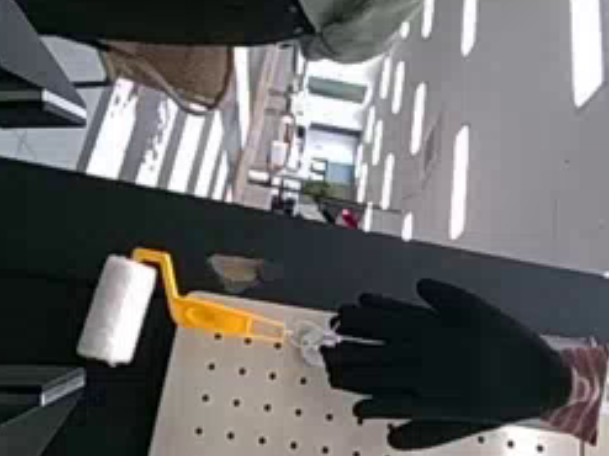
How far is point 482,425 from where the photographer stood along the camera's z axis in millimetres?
414

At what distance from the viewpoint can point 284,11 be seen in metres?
1.009

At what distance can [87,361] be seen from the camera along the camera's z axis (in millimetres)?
508

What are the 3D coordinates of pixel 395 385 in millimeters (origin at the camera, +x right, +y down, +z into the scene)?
(73, 127, 422)

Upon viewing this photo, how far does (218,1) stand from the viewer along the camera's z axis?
3.312 ft

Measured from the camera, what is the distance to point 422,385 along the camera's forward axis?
0.415 m

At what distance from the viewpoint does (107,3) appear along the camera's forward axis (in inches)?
41.46

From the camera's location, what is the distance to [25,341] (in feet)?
1.670

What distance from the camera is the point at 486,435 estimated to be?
491mm

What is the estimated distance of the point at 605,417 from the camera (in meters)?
0.502
